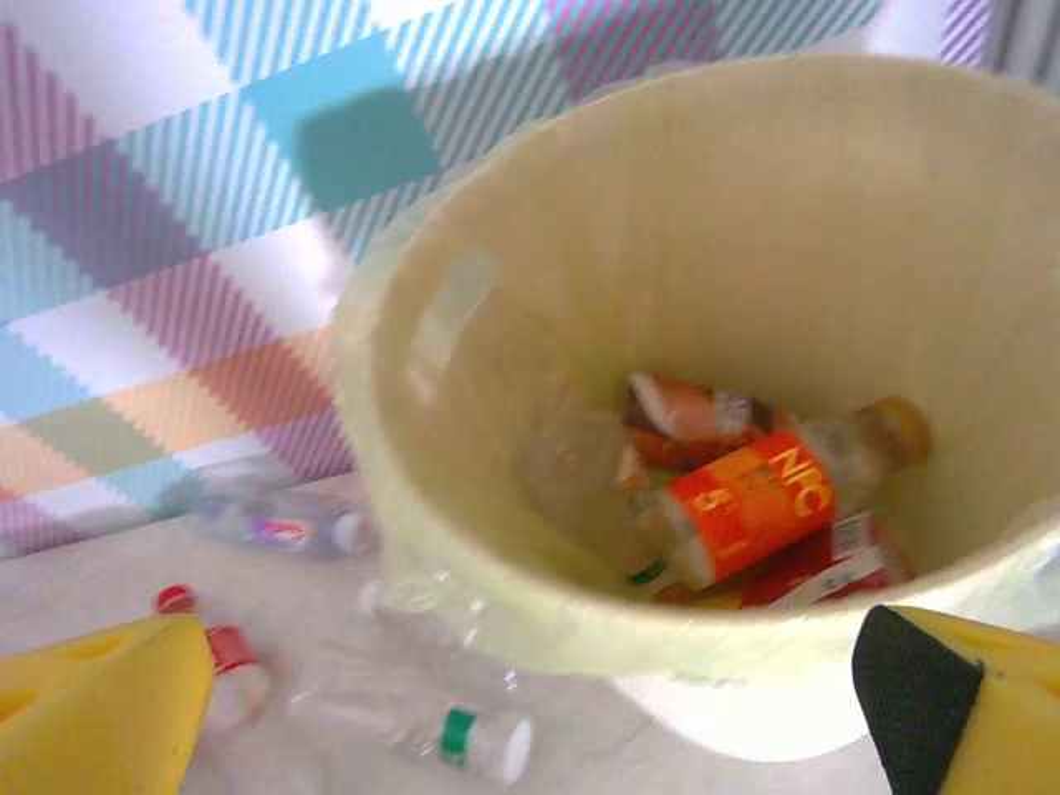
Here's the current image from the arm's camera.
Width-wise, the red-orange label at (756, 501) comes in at 7 cm.
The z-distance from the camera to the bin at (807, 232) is 33 cm.
